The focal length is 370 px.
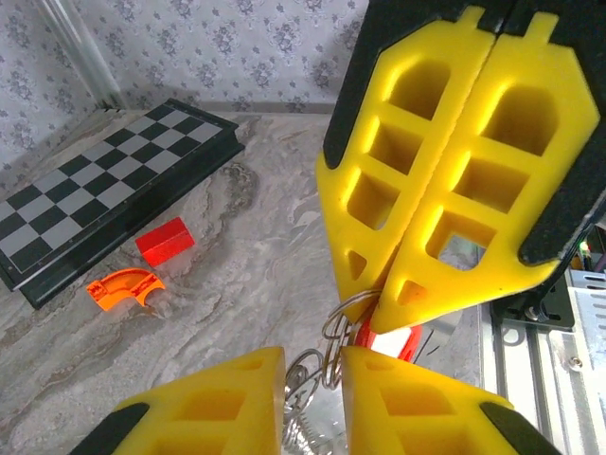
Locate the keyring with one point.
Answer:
[303,398]

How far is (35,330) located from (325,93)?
0.57 metres

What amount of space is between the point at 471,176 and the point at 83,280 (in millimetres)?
498

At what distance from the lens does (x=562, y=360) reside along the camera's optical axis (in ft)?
1.06

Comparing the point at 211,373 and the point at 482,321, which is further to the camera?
the point at 482,321

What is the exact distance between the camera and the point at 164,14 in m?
0.65

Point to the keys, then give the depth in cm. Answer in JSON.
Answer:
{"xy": [390, 343], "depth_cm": 10.2}

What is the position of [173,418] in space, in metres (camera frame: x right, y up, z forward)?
(-0.022, -0.031, 0.061)

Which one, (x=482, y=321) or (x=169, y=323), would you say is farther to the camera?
(x=169, y=323)

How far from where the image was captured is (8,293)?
18.01 inches

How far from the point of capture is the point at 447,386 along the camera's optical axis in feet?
0.23

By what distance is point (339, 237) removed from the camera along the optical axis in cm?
8.2

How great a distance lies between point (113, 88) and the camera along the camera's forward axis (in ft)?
2.60

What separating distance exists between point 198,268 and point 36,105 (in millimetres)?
502

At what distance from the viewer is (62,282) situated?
1.466ft

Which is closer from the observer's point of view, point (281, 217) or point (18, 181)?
point (281, 217)

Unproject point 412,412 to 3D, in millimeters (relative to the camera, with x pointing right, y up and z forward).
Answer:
(20, -36, 72)

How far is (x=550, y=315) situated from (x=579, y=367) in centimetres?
4.8

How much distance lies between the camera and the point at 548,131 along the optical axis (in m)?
0.06
